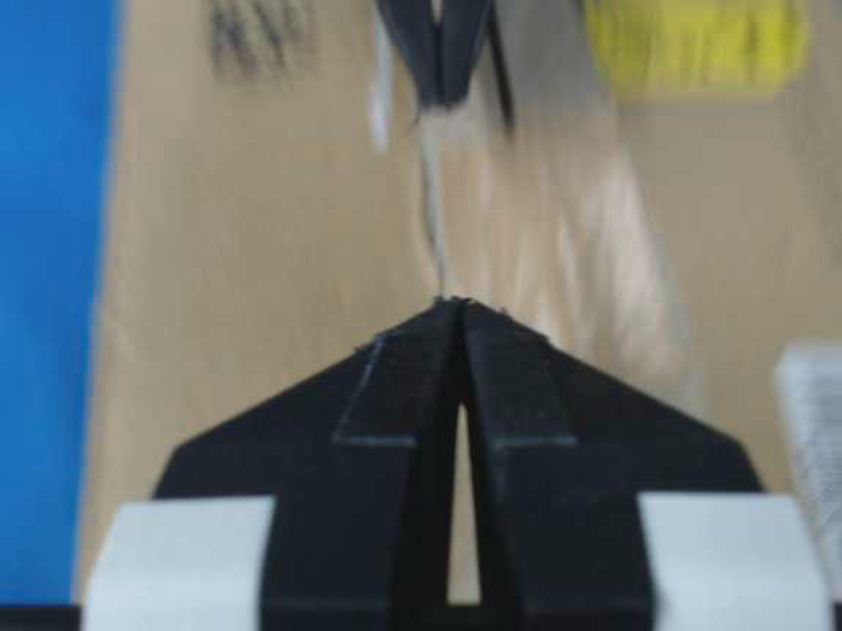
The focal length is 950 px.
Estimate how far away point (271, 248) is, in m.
0.238
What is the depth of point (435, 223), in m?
0.238
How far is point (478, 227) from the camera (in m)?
0.237
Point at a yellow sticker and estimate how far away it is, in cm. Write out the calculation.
Pixel: (684, 34)
Endpoints: (591, 37), (807, 34)
Size in the image = √((807 - 591)² + (37 - 34)²) = 216 px
Real size ≈ 6.4 cm
Distance = focal length · real size / size in the image = 950 · 6.4 / 216 = 28.1 cm
